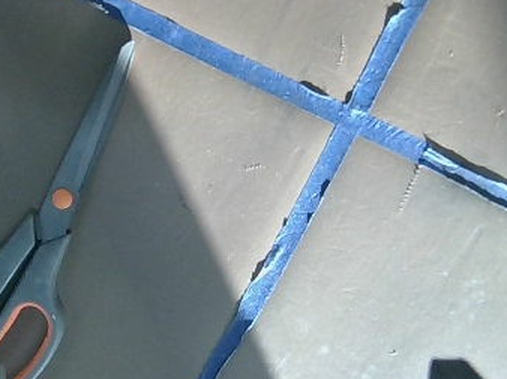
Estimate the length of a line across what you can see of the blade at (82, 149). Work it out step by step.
True span ~ 10.3 cm
Opposite edges: (45, 240), (128, 42)
Span in pixels = sqrt((128 - 45)**2 + (240 - 42)**2) = 215 px
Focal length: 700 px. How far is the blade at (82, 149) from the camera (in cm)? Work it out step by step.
Depth = focal length * true span / span in pixels = 700 * 10.3 / 215 = 33.5 cm
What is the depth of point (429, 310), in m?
0.336
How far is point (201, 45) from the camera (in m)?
0.317
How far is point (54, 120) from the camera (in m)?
0.334
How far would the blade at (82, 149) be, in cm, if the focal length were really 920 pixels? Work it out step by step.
Depth = focal length * true span / span in pixels = 920 * 10.3 / 215 = 44.1 cm
